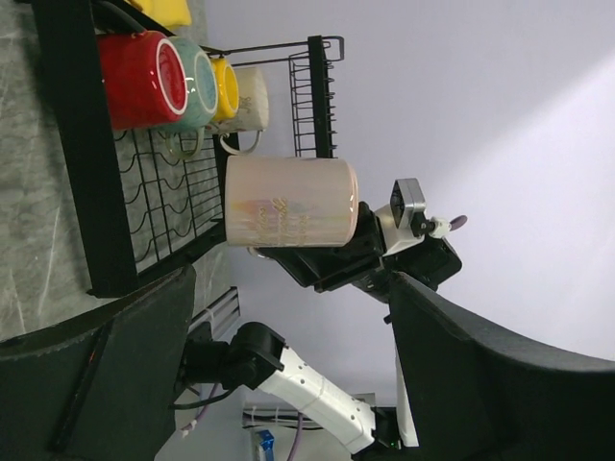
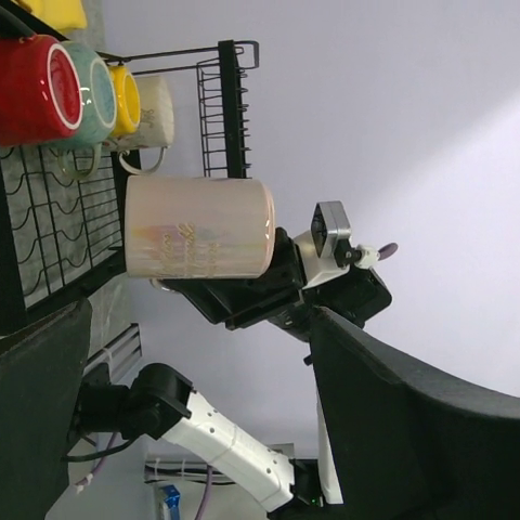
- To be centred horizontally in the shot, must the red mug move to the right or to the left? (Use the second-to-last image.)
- Right
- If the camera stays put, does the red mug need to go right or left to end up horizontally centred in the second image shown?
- Right
